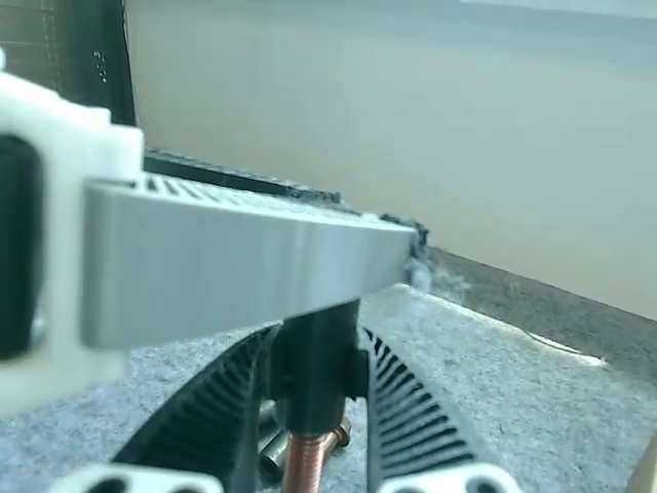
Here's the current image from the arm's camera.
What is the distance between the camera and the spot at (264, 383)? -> 0.105 meters
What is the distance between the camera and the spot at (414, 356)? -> 0.345 meters
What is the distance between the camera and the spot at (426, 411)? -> 0.089 meters
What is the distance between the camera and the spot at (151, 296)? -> 0.061 meters
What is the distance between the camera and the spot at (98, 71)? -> 0.659 meters
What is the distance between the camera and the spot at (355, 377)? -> 0.112 meters
